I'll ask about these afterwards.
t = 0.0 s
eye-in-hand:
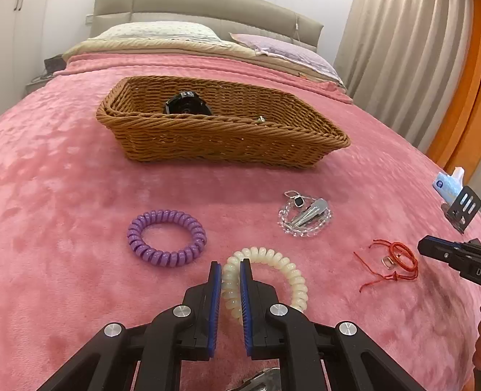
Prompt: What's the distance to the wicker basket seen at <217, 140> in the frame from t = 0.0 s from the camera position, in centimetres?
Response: around 21.1 cm

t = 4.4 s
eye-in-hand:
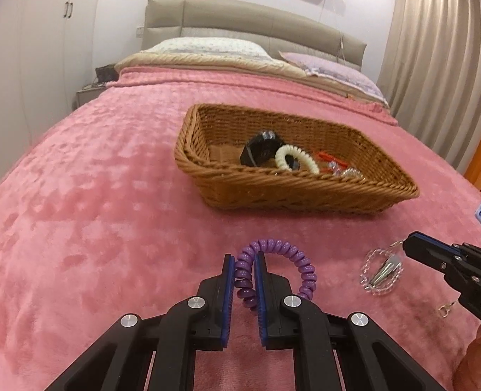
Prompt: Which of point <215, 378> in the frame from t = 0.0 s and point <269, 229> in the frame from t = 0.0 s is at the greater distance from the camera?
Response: point <269, 229> in the frame from t = 0.0 s

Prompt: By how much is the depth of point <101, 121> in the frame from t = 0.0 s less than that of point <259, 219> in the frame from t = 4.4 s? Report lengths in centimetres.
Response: 5.3 cm

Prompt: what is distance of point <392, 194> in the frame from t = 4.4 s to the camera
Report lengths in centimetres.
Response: around 18.7 cm

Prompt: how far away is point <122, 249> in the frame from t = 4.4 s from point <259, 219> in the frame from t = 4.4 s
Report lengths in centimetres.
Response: around 12.7 cm

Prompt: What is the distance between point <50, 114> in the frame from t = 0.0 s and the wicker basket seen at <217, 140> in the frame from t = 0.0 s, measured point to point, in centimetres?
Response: around 33.5 cm

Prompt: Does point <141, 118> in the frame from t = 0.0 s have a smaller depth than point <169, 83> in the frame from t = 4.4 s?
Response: yes

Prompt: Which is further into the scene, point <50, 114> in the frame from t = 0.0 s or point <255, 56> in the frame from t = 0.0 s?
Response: point <255, 56> in the frame from t = 0.0 s

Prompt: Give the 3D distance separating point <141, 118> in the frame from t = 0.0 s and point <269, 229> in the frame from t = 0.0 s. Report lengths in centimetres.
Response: around 13.9 cm

